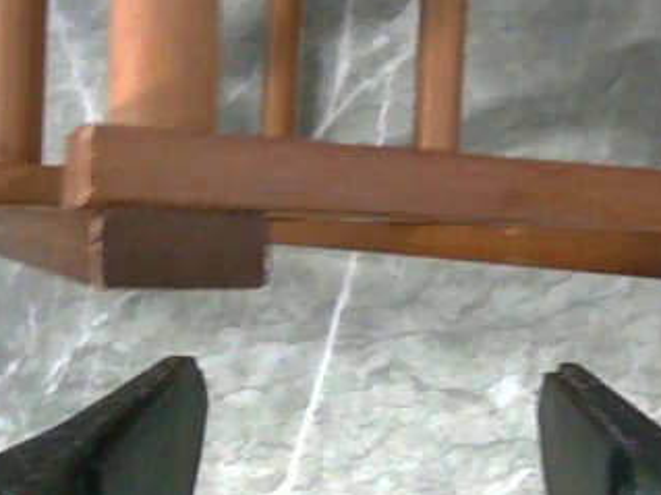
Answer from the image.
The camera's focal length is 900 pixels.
In this picture, how far from the camera is point (601,7)? 303 millimetres
Give me the range from the camera to point (77,363). 378 millimetres
Which is closer to the camera if you compare point (166,158) and point (610,108)? point (166,158)
How far is point (409,315) away from point (490,133)? 72 millimetres
quick q: point (490,133) under 100 millimetres from the cam? Write 1 for yes and 0 for no. 0
How far from the camera would you say point (409,315) is? 329 millimetres
Check whether the distance from the camera to point (266,69) is below 720 millimetres. Write 1 for yes and 0 for no. 1
